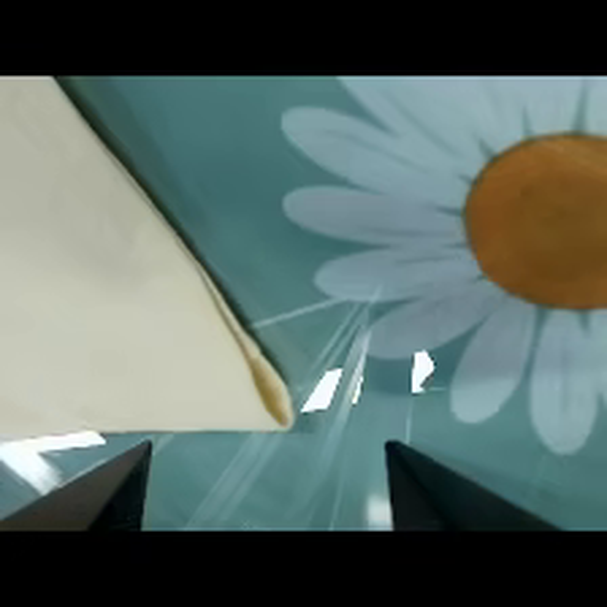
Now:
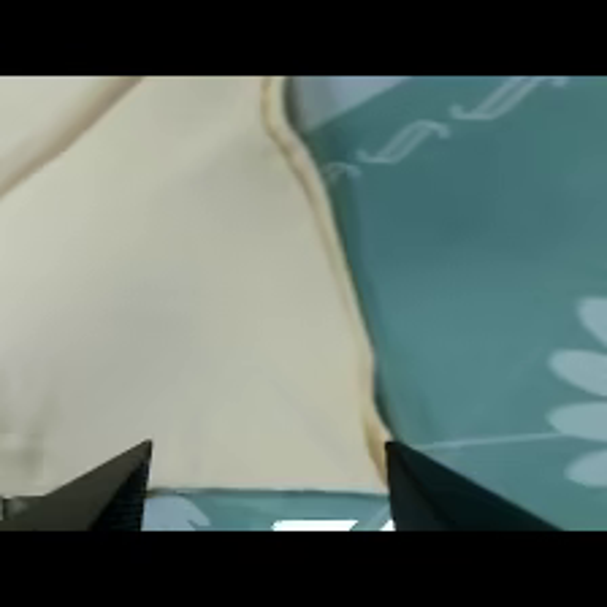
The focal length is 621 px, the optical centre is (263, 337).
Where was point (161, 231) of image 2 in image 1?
out of view
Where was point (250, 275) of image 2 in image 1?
out of view
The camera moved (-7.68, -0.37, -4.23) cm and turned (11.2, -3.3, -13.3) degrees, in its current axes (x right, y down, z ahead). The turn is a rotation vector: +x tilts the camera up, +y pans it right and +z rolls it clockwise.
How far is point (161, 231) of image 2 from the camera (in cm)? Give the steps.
In image 1: out of view, so can't triangulate
Depth by eye ≈ 30.8 cm
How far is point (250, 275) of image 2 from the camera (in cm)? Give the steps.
In image 1: out of view, so can't triangulate
Depth by eye ≈ 28.0 cm
